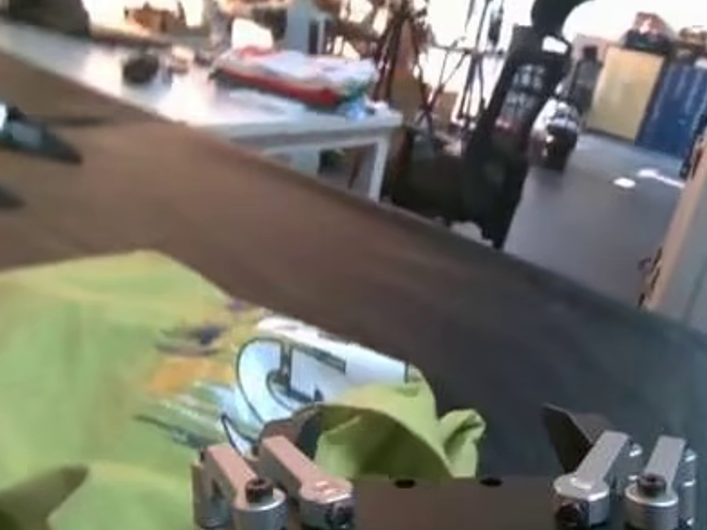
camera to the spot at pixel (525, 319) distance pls 18.9 inches
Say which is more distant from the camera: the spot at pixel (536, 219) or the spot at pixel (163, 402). the spot at pixel (536, 219)
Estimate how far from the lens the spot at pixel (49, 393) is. 11.1 inches
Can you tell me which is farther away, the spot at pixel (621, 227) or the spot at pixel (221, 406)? the spot at pixel (621, 227)
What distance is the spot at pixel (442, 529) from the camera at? 6.0 inches
